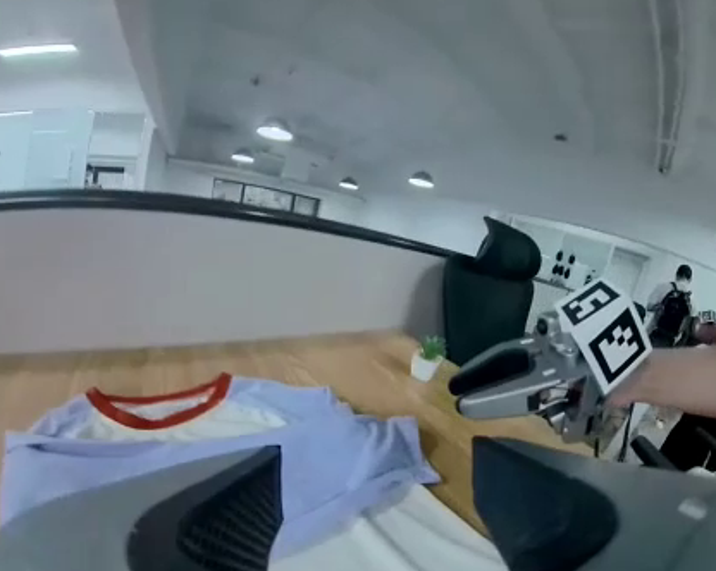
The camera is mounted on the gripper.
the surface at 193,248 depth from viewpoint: 15.8 in.
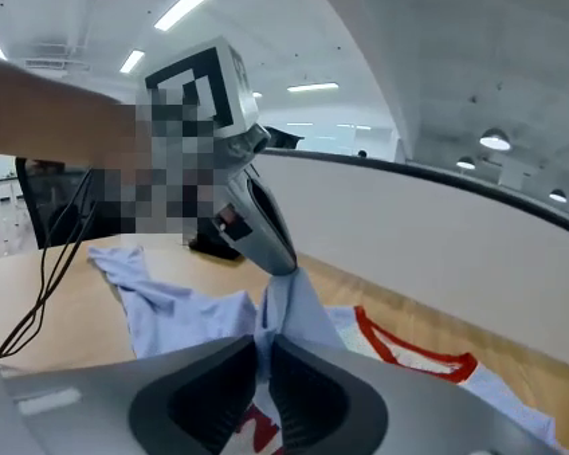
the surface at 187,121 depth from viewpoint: 4.2 in.
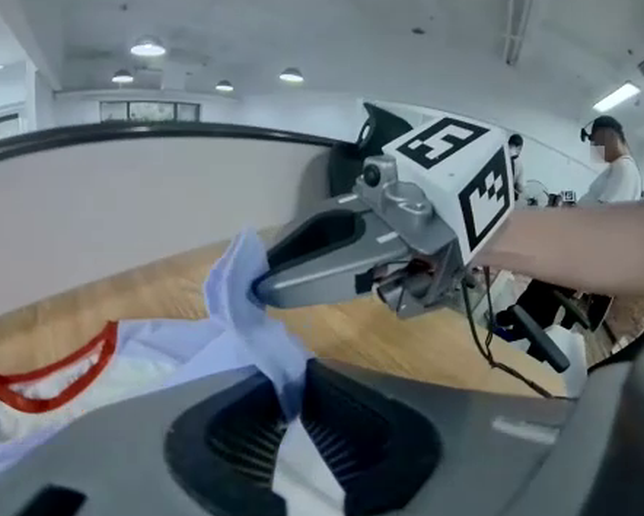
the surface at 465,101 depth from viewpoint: 135.2 in.
